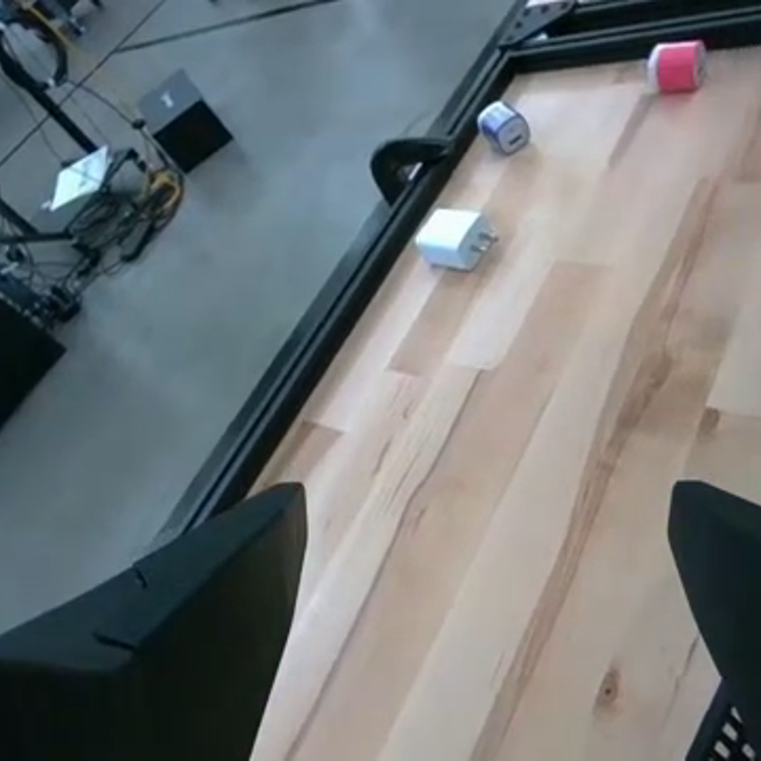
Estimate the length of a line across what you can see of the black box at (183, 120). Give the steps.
Physical span ≈ 27.3 cm
Edges: (156, 141), (205, 104)
Apparent span = √((205 − 156)² + (141 − 104)²) = 61 px
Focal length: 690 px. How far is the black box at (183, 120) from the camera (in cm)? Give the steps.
Distance = focal length × physical span / apparent span = 690 × 27.3 / 61 = 308.8 cm
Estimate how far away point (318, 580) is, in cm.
41.3
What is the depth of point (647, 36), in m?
0.562
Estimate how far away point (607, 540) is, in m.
0.348
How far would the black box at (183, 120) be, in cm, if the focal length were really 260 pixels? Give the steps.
Distance = focal length × physical span / apparent span = 260 × 27.3 / 61 = 116.4 cm
